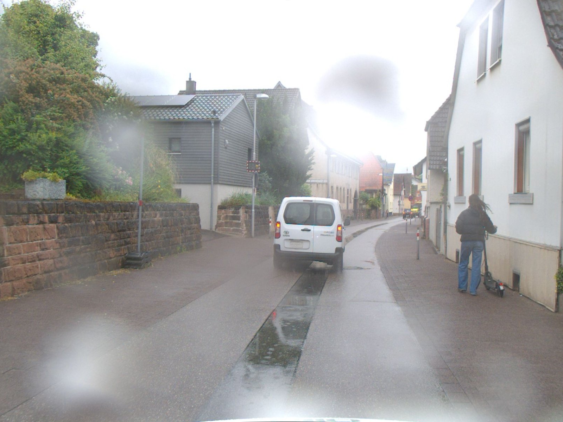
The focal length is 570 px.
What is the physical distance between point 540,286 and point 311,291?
18.7 ft

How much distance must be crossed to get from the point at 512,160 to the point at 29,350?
29.8 ft

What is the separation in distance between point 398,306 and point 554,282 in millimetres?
2363

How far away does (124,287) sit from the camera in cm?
1048

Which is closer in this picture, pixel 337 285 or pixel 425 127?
pixel 337 285

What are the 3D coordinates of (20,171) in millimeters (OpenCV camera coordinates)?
(-5394, -772, 11782)

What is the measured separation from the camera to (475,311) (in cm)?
861

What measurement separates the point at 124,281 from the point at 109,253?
123cm

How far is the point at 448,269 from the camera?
14.3 m

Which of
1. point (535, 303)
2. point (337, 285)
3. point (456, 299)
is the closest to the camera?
point (535, 303)

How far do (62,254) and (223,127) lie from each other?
16.9 meters

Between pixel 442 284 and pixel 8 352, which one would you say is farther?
pixel 442 284

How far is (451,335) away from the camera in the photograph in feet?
23.4

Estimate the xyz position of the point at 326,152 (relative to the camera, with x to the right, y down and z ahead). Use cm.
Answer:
(438, -548, 5600)

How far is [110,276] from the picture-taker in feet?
38.0

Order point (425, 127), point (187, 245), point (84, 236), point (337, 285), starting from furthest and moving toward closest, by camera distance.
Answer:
point (425, 127)
point (187, 245)
point (337, 285)
point (84, 236)

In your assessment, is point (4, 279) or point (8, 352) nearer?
point (8, 352)

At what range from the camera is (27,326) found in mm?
6981

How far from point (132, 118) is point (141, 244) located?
353cm

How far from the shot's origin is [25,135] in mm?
11959

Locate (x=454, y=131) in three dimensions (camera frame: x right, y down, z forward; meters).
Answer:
(5.14, -2.27, 16.88)

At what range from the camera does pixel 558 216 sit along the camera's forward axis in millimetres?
8596

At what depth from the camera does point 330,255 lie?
13.7 m
